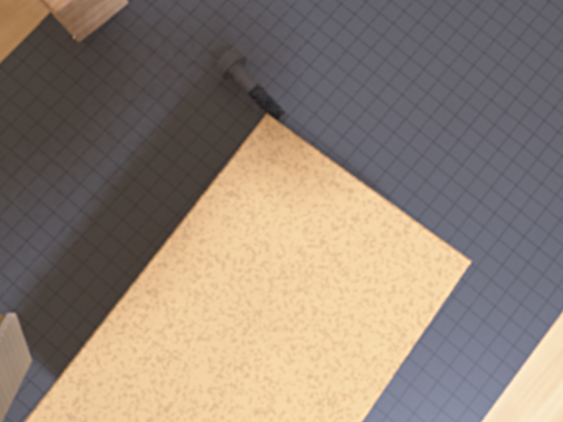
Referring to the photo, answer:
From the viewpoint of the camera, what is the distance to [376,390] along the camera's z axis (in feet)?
0.725

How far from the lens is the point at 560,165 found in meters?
0.315

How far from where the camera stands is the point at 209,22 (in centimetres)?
33.0

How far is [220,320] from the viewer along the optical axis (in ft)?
0.741

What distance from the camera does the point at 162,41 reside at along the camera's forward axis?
32.8cm
